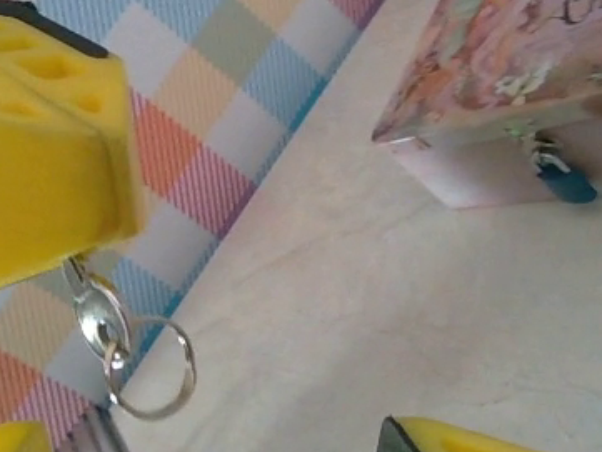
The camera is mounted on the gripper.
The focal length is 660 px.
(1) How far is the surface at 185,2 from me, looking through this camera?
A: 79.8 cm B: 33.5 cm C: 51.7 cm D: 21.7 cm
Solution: A
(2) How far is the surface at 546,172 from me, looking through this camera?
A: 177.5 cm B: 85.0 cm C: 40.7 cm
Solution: C
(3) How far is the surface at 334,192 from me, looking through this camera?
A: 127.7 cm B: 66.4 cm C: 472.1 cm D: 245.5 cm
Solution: B
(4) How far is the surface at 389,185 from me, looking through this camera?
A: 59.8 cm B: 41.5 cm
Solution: A
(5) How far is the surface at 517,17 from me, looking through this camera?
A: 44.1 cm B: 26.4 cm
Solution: A
